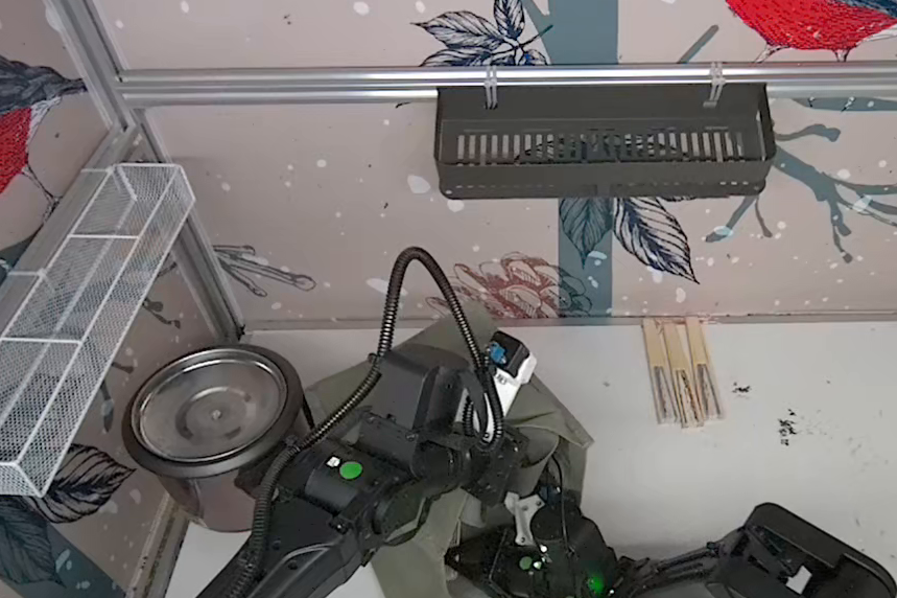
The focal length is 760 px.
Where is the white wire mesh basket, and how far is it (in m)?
(87, 285), 0.845 m
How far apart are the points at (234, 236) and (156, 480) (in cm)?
42.6
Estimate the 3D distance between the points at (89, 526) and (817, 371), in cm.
102.0
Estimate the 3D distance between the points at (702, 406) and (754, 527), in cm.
50.4
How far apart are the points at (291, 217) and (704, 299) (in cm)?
65.7
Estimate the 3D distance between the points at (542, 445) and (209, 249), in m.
0.706
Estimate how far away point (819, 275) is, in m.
1.222
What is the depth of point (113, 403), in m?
0.972
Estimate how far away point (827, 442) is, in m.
1.084
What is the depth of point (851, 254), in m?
1.192
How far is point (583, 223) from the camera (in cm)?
114.8
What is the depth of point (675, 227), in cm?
115.4
